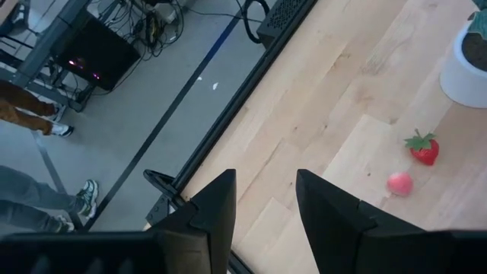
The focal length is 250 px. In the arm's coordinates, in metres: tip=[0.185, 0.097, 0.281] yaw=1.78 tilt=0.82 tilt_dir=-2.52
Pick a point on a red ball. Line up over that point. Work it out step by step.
Red ball: at (399, 182)
Going straight down, the gripper lands at: (332, 222)
Error right in the picture ≈ 0.094 m
Error up in the picture ≈ 0.048 m
Picture right, in the arm's axes = (cos(yaw), sin(yaw)) = (cos(1.78), sin(1.78)) = (-0.208, 0.978)
Picture up, in the arm's axes = (-sin(yaw), cos(yaw)) = (-0.978, -0.208)
Move = error right × picture right + error up × picture up = 0.094 × (-0.208, 0.978) + 0.048 × (-0.978, -0.208) = (-0.066, 0.082) m
New position = tip + move = (0.185, 0.097) + (-0.066, 0.082) = (0.119, 0.179) m
Length of the move = √((-0.066)² + 0.082²) = 0.105 m
Lined up before the move (within 0.02 m)? 0.105 ≥ 0.02, so no
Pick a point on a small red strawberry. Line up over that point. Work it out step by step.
Small red strawberry: at (423, 147)
Going straight down, the gripper lands at: (332, 222)
Error right in the picture ≈ 0.129 m
Error up in the picture ≈ 0.089 m
Picture right, in the arm's axes = (cos(yaw), sin(yaw)) = (cos(1.78), sin(1.78)) = (-0.208, 0.978)
Picture up, in the arm's axes = (-sin(yaw), cos(yaw)) = (-0.978, -0.208)
Move = error right × picture right + error up × picture up = 0.129 × (-0.208, 0.978) + 0.089 × (-0.978, -0.208) = (-0.114, 0.108) m
New position = tip + move = (0.185, 0.097) + (-0.114, 0.108) = (0.071, 0.205) m
Length of the move = √((-0.114)² + 0.108²) = 0.157 m
Lined up before the move (within 0.02 m)? 0.157 ≥ 0.02, so no
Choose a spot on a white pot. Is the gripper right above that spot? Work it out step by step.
White pot: at (462, 78)
Going straight down, the gripper lands at: (332, 222)
Error right in the picture ≈ 0.184 m
Error up in the picture ≈ 0.165 m
Picture right, in the arm's axes = (cos(yaw), sin(yaw)) = (cos(1.78), sin(1.78)) = (-0.208, 0.978)
Picture up, in the arm's axes = (-sin(yaw), cos(yaw)) = (-0.978, -0.208)
Move = error right × picture right + error up × picture up = 0.184 × (-0.208, 0.978) + 0.165 × (-0.978, -0.208) = (-0.200, 0.146) m
New position = tip + move = (0.185, 0.097) + (-0.200, 0.146) = (-0.015, 0.243) m
Length of the move = √((-0.200)² + 0.146²) = 0.248 m
Lined up (within 0.02 m)? 0.248 ≥ 0.02, so no
